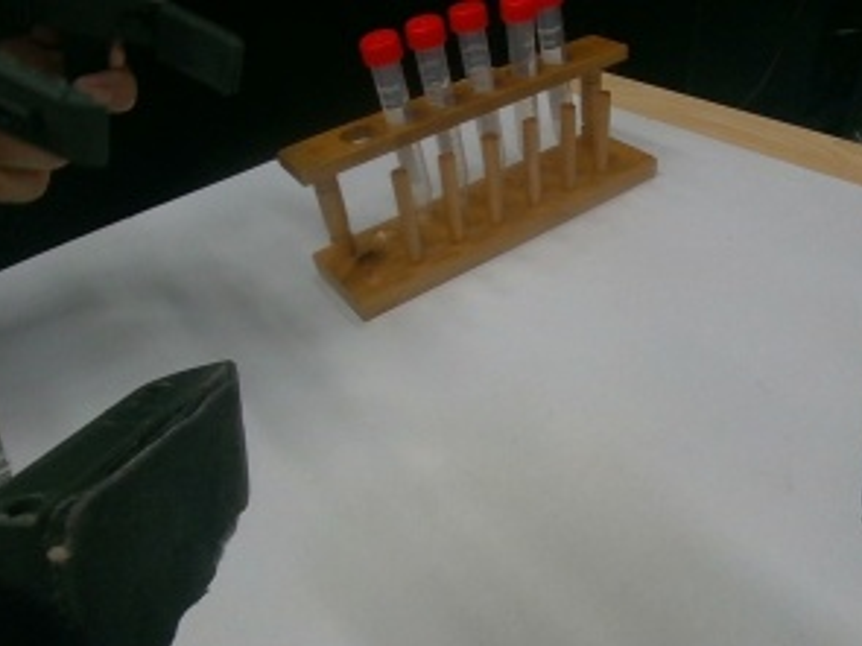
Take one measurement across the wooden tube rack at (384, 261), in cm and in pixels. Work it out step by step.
True size ≈ 20.0 cm
Opposite edges: (329, 231), (609, 127)
Apparent size = √((609 − 329)² + (231 − 127)²) = 299 px
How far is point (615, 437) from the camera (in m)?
0.291
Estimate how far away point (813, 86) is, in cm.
147.9
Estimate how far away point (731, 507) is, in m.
0.260
